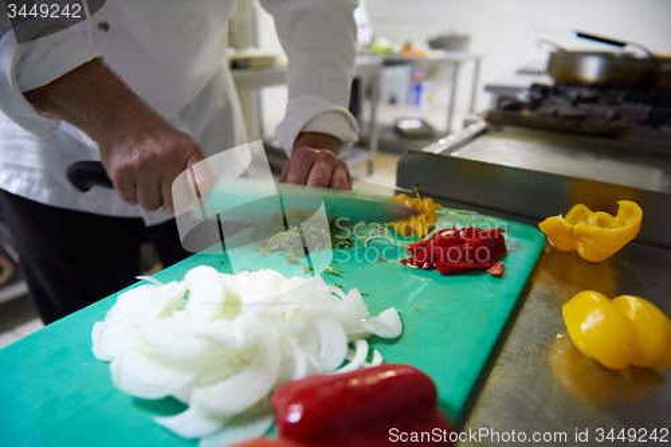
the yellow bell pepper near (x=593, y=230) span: 3.6 inches
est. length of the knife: 14.3 inches
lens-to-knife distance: 20.2 inches
